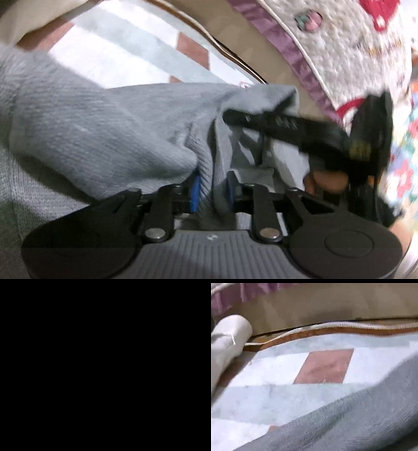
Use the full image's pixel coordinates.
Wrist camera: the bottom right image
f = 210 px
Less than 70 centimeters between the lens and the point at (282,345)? Yep.
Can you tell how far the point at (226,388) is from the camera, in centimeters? 32.4 centimeters.
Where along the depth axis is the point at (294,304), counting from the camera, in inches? 14.8 inches.
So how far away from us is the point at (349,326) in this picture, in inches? 12.1 inches.
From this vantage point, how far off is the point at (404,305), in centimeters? 28.5 centimeters.
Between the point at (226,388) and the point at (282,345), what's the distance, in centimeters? 11.9 centimeters.
